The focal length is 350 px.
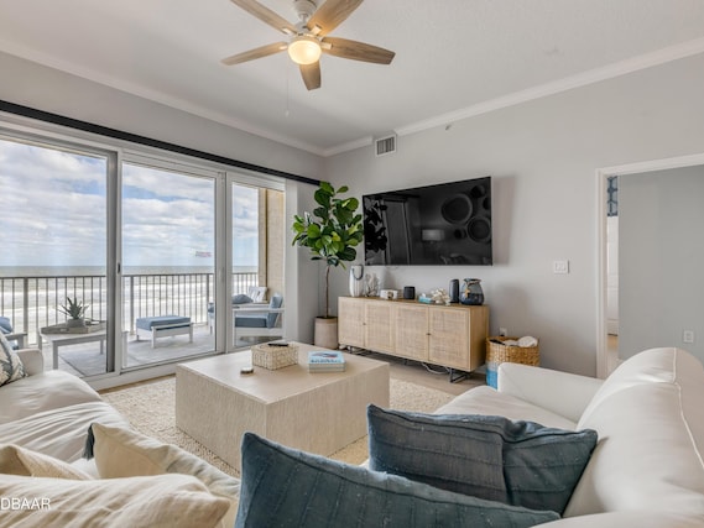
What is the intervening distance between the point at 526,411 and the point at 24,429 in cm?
207

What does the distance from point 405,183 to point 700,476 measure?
388 cm

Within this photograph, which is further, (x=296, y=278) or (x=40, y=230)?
(x=296, y=278)

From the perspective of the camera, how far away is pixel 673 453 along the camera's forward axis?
23.2 inches

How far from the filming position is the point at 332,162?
4.96 metres

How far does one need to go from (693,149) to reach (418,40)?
2173 mm

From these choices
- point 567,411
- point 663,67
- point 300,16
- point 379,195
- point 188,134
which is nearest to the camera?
point 567,411

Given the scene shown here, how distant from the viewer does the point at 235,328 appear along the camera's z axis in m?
4.07

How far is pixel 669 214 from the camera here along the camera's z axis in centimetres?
359

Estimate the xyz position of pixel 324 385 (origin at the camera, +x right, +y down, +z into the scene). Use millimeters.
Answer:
(-153, 678, 1962)

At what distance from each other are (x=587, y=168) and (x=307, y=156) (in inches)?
127

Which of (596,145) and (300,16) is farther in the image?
(596,145)

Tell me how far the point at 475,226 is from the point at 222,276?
2.75 metres

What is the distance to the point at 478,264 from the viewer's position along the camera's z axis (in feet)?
11.5

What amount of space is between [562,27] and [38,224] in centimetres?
423

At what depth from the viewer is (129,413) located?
2534 mm

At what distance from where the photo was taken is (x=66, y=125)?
2.78 metres

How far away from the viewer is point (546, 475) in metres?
0.71

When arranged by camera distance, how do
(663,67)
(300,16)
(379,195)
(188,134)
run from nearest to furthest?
(300,16) < (663,67) < (188,134) < (379,195)

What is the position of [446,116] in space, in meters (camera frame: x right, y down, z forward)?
(1.01, -1.59, 3.82)

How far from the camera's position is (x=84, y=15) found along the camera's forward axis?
227 centimetres

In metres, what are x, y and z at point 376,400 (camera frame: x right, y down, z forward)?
(0.16, 0.88, 2.27)

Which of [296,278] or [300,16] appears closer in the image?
[300,16]
